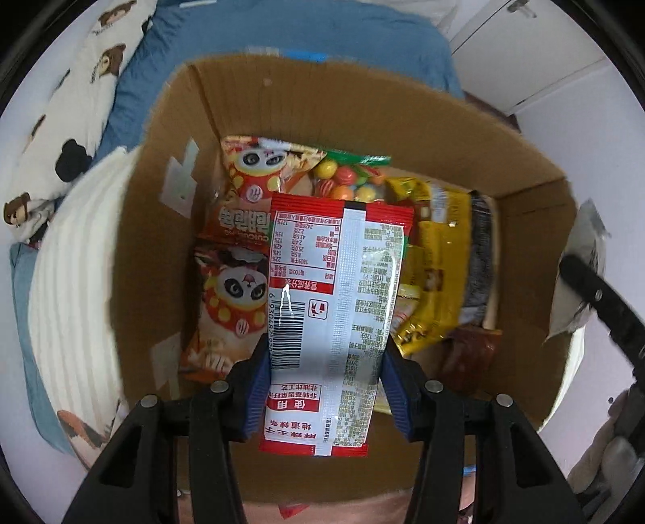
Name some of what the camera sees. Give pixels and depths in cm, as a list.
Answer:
- open cardboard box (161,250): 11.4 cm

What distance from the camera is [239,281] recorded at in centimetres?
15.0

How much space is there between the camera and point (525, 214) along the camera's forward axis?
169 mm

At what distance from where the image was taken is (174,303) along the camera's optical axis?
0.435 ft

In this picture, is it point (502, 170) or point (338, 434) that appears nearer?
point (338, 434)

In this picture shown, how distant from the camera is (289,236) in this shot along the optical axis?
97 mm

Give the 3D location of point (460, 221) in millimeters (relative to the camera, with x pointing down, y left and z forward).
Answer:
(-39, -97, 152)

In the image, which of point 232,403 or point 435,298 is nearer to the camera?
point 232,403

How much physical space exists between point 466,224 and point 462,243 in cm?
1.4

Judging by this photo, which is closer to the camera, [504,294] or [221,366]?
[221,366]

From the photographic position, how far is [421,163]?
0.174 meters

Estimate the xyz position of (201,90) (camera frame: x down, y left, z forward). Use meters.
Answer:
(-0.108, 0.070, 0.100)

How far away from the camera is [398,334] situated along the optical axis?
0.159m

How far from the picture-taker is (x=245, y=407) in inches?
2.79

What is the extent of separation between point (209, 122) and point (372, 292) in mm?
149

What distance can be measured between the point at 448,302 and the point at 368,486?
0.129 metres

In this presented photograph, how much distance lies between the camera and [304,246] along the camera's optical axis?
9.7 centimetres

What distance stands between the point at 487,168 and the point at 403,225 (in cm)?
13.9
